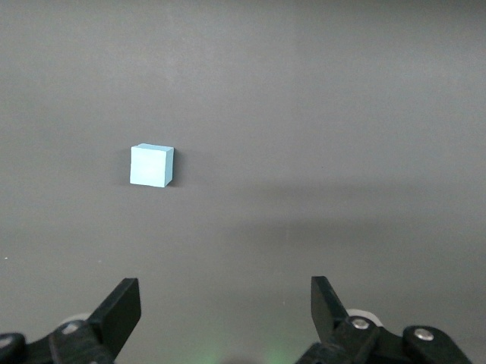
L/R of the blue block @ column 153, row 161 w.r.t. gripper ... Left.
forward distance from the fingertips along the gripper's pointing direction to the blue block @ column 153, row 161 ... 33.1 centimeters.
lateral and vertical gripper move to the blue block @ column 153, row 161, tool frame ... Left 14.3 centimeters; up 7.4 centimeters.
